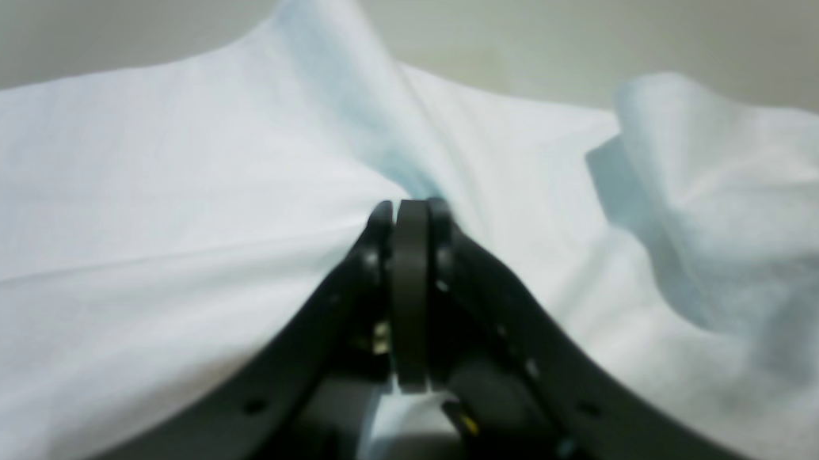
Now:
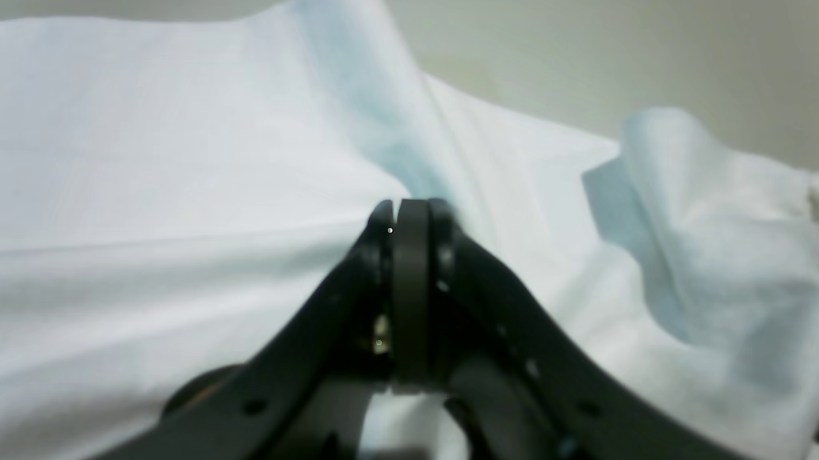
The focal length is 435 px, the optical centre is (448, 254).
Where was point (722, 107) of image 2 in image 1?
[737, 62]
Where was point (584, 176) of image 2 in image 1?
[588, 156]
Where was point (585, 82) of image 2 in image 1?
[579, 59]
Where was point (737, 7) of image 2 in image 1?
out of view
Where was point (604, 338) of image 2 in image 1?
[613, 330]
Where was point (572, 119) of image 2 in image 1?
[567, 101]
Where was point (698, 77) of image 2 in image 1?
[707, 34]
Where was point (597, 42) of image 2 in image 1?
[590, 13]
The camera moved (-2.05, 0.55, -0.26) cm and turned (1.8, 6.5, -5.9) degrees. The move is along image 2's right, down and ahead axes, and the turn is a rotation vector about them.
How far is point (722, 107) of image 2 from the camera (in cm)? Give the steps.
In image 1: (737, 62)
Lens distortion: small
Without the rotation = (737, 62) rotated by (-1.8, -6.5, 5.9) degrees = (683, 116)
Shift in x = 683 - 722 = -39 px
Pixels from centre = 683 - 448 = 235 px
Depth = (focal length × move right - pixels from centre × move ahead) / shift = (435 × (-2.05) - 235 × (-0.26)) / (-39) = (-891.75 - (-61.1)) / (-39) = -830.65 / (-39) = 21.3 cm
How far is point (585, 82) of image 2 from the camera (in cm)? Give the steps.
In image 1: (579, 59)
Lens distortion: small
Without the rotation = (579, 59) rotated by (-1.8, -6.5, 5.9) degrees = (543, 92)
Shift in x = 543 - 585 = -42 px
Pixels from centre = 543 - 448 = 95 px
Depth = (focal length × move right - pixels from centre × move ahead) / shift = (435 × (-2.05) - 95 × (-0.26)) / (-42) = (-891.75 - (-24.7)) / (-42) = -867.05 / (-42) = 20.6 cm
